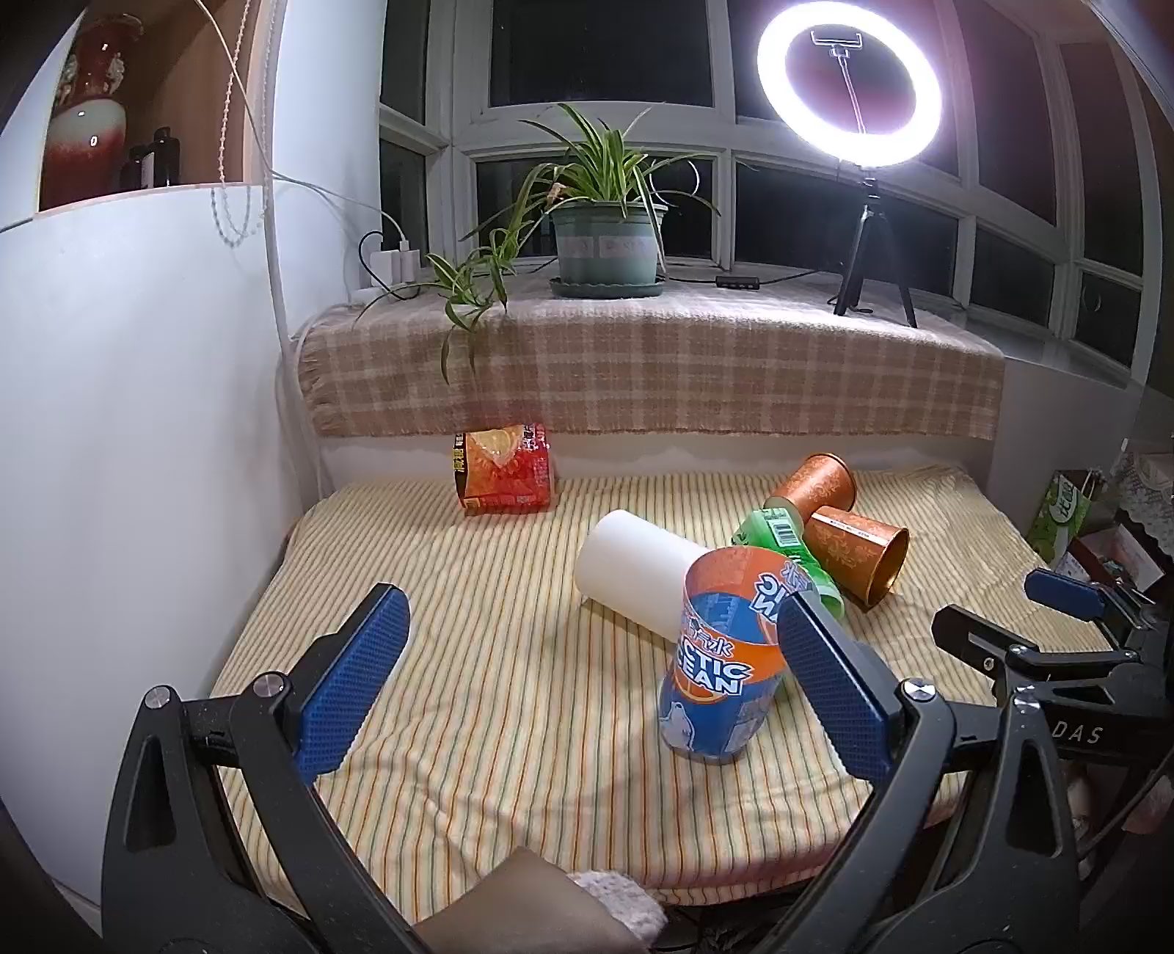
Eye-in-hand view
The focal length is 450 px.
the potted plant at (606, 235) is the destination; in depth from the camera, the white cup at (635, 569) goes farther
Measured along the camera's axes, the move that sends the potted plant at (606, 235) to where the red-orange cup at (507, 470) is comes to 9.8 centimeters left, 26.9 centimeters down and 4.7 centimeters back.
